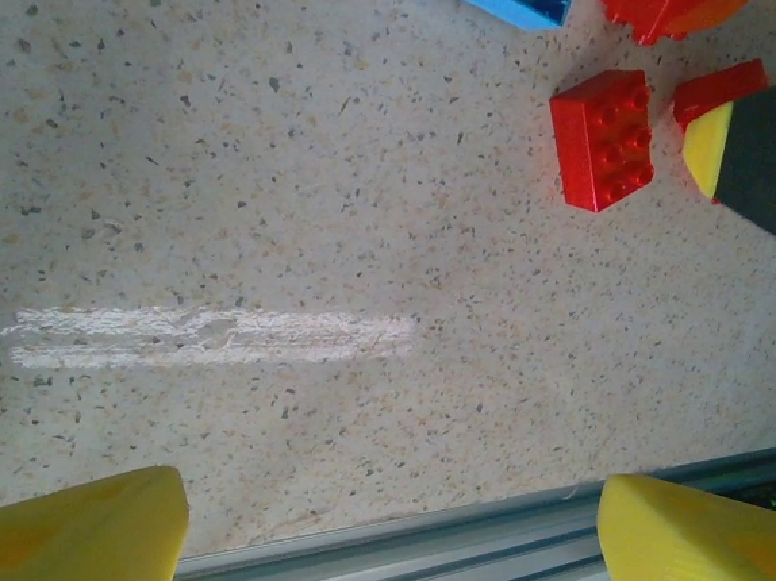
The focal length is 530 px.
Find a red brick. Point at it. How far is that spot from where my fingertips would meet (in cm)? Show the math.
Where the fingertips would meet: pixel (391, 499), depth ≈ 9.3 cm
Red brick: pixel (603, 138), depth ≈ 20.6 cm
Ahead = object depth − fingertip depth = 20.6 − 9.3 = 11.3 cm
Right of the fingertips ≈ 8.5 cm
Down from the fingertips ≈ -10.0 cm
Distance = √(ahead² + right² + down²) = √(11.3² + 8.5² + (-10.0)²) = 17.3 cm
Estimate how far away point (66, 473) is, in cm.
18.6
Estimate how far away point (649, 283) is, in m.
0.283
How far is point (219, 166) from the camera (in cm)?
16.9
